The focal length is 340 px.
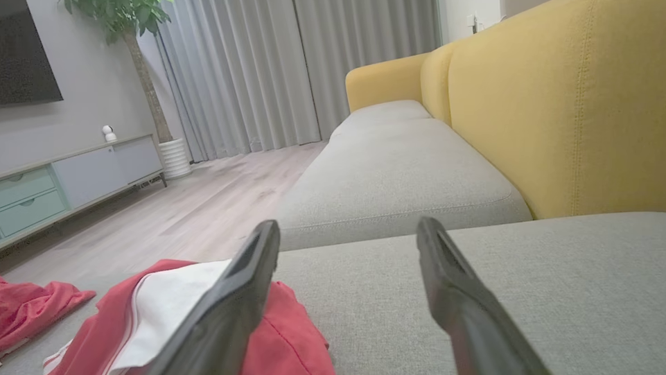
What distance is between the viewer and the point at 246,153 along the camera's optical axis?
4.18 m

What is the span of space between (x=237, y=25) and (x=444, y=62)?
9.439 ft

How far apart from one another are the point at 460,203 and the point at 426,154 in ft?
1.02

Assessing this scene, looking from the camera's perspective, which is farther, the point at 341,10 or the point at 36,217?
the point at 341,10

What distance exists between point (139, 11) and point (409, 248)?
11.832ft

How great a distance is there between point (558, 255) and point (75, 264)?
2112mm

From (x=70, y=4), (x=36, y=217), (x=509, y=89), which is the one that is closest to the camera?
(x=509, y=89)

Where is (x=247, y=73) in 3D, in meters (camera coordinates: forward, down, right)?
(3.910, -1.273, -0.962)

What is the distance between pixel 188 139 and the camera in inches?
166.82

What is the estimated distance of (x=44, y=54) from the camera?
2.49m

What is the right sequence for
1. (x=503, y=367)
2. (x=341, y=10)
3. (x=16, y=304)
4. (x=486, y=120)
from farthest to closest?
(x=341, y=10), (x=486, y=120), (x=16, y=304), (x=503, y=367)

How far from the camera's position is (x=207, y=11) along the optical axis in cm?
376.0

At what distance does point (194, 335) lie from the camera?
0.07 meters

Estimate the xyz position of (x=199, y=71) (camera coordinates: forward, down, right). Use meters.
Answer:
(3.965, -1.313, -1.510)

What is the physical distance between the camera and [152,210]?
2482 mm

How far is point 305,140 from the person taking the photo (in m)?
4.05

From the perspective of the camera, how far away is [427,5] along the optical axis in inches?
136.74

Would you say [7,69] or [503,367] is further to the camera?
[7,69]

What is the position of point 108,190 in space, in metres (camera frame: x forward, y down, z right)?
(2.544, 0.021, -1.656)

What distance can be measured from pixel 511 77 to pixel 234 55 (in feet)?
12.05

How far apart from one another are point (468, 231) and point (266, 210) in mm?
1580

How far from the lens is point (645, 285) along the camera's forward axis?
287 millimetres

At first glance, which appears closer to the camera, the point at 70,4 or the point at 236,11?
the point at 70,4
